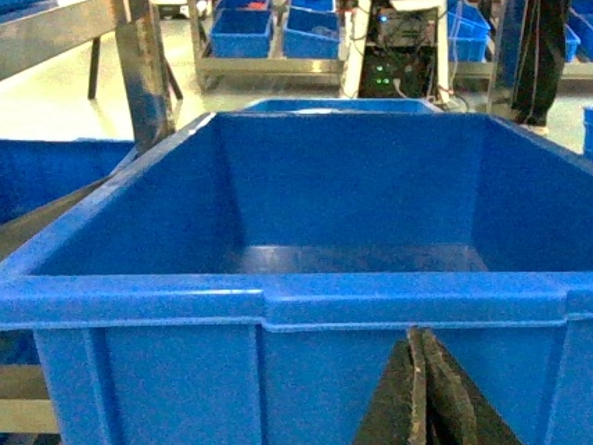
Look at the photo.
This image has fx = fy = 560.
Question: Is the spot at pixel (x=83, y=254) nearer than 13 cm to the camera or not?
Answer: No.

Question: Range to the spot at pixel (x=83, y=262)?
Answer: 29.4 cm.

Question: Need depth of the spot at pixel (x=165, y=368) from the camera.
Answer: 23.6 cm.

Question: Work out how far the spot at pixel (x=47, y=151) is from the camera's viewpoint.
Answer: 128.9 cm.

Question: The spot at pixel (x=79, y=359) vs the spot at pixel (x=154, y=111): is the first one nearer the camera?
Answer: Yes.

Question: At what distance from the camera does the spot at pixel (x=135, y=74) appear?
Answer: 103.4 cm.

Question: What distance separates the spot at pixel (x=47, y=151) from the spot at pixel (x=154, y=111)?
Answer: 36.5 cm.

